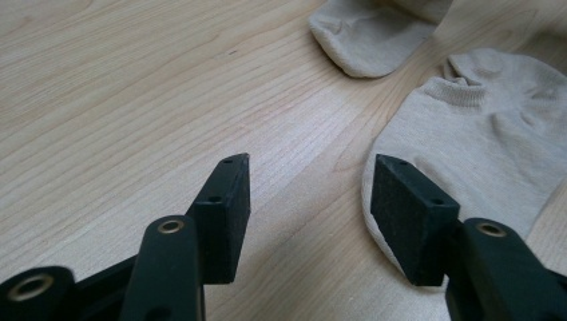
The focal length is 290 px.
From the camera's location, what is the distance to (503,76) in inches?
7.31

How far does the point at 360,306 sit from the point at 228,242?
7.6 cm

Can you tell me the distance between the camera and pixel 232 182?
0.080 m

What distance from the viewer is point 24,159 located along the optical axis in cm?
14.4

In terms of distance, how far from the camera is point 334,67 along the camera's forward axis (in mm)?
194

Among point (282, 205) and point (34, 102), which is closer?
point (282, 205)

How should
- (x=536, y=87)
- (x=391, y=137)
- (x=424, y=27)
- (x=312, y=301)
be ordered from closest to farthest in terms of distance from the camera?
1. (x=312, y=301)
2. (x=391, y=137)
3. (x=536, y=87)
4. (x=424, y=27)

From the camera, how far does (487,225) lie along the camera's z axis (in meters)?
0.067

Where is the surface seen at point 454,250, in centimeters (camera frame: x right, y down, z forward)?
(4.1, 2.2, 6.9)

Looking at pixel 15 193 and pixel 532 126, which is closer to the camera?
pixel 15 193

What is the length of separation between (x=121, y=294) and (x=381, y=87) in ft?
0.578

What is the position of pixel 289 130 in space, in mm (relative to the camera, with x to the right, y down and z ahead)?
(3, -17, 164)

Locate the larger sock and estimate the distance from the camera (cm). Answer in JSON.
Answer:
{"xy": [482, 141], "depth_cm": 16.4}

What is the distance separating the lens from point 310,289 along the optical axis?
0.396 ft

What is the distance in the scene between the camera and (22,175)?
0.139 metres

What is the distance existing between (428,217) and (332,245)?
0.218 feet

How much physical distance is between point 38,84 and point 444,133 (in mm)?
239

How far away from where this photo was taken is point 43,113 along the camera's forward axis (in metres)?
0.159
